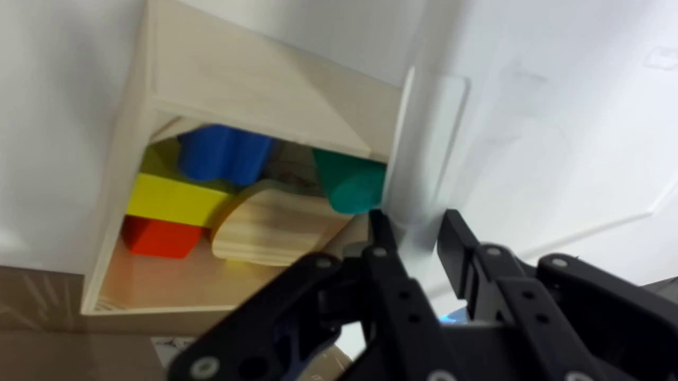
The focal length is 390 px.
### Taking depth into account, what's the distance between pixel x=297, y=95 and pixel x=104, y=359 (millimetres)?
182 millimetres

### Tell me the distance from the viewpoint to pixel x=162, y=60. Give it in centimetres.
11.9 centimetres

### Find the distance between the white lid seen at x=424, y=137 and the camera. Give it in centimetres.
13.7 centimetres

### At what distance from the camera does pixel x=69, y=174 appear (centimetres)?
19.0 centimetres

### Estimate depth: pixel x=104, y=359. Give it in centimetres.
21.1 centimetres

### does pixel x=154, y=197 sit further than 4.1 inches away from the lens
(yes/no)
yes

